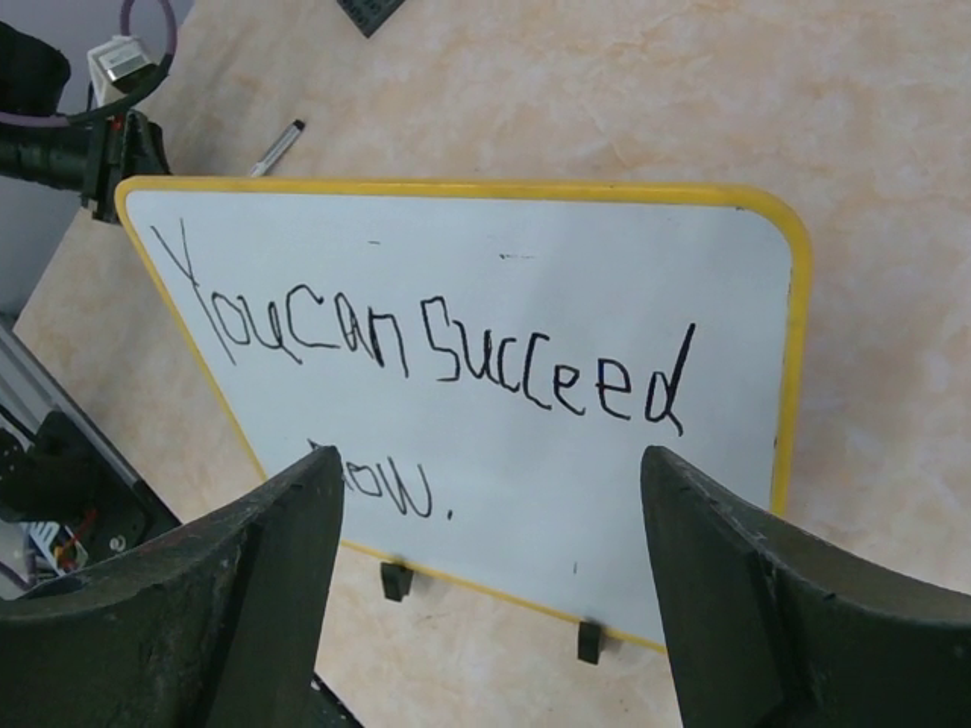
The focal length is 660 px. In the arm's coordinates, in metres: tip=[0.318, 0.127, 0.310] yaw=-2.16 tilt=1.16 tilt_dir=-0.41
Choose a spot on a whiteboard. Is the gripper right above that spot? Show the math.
Whiteboard: pixel (490, 332)
Where the gripper would land: (685, 509)
Offset right in the image ≈ -0.053 m
Offset up in the image ≈ 0.070 m
Image right, in the arm's axes = (cos(yaw), sin(yaw)) = (cos(-2.16), sin(-2.16)) = (-0.556, -0.831)
Image up, in the arm's axes = (-sin(yaw), cos(yaw)) = (0.831, -0.556)
Move = offset right × image right + offset up × image up = -0.053 × (-0.556, -0.831) + 0.070 × (0.831, -0.556) = (0.088, 0.005) m
Goal = tip + move = (0.318, 0.127) + (0.088, 0.005) = (0.406, 0.132) m
Distance to move = √(0.088² + 0.005²) = 0.088 m
Lined up (within 0.02 m)? 0.088 ≥ 0.02, so no
